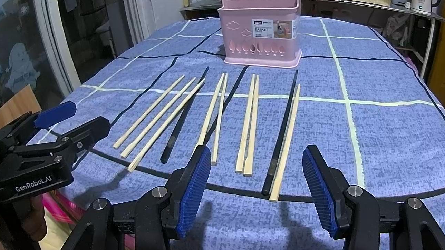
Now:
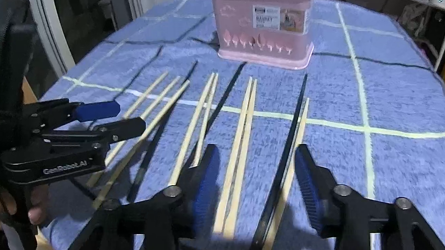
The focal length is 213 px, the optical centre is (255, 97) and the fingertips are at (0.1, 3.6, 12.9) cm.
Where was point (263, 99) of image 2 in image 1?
[264, 87]
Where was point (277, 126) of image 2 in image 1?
[277, 102]
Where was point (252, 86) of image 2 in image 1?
[255, 79]
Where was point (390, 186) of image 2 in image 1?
[370, 135]
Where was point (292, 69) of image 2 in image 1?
[285, 68]
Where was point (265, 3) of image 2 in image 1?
[262, 17]
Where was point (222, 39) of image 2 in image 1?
[228, 49]
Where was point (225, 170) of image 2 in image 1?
[241, 132]
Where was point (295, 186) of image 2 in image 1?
[295, 138]
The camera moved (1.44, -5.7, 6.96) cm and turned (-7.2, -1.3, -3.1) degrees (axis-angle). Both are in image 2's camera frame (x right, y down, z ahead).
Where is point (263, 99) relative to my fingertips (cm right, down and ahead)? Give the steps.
Match in image 1: (264, 87)
Lens distortion: small
With the camera's turn undone = (264, 87) rotated by (7.2, 1.3, 3.1) degrees = (270, 60)
Disparity in y = 60 − 99 = -39 px
Pixels from centre = 60 − 97 = -37 px
Depth = (focal length × move down − pixels from centre × move ahead) ÷ disparity = (213 × (-5.7) − (-37) × 6.96) ÷ (-39) = (-1214.1 − (-257.52)) ÷ (-39) = -956.58 ÷ (-39) = 24.5 cm
Right of the camera = (x − centre x) × depth ÷ focal length = (263 − 255) × 24.5 ÷ 213 = 0.9 cm
Down from the camera = (y − centre y) × depth ÷ focal length = (99 − 97) × 24.5 ÷ 213 = 0.2 cm
Offset = (right, down, depth) − fingertips = (0.9, 0.2, 24.5) − (0.1, 3.6, 12.9) = (0.8, -3.4, 11.6) cm
Between the fingers? no
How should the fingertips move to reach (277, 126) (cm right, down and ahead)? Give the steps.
Match in image 1: (277, 102)
Lens distortion: small
With the camera's turn undone = (277, 102) rotated by (7.2, 1.3, 3.1) degrees = (282, 76)
Disparity in y = 76 − 126 = -50 px
Pixels from centre = 76 − 97 = -21 px
Depth = (focal length × move down − pixels from centre × move ahead) ÷ disparity = (213 × (-5.7) − (-21) × 6.96) ÷ (-50) = (-1214.1 − (-146.16)) ÷ (-50) = -1067.94 ÷ (-50) = 21.4 cm
Right of the camera = (x − centre x) × depth ÷ focal length = (277 − 255) × 21.4 ÷ 213 = 2.2 cm
Down from the camera = (y − centre y) × depth ÷ focal length = (126 − 97) × 21.4 ÷ 213 = 2.9 cm
Offset = (right, down, depth) − fingertips = (2.2, 2.9, 21.4) − (0.1, 3.6, 12.9) = (2.1, -0.7, 8.5) cm
Between the fingers? no
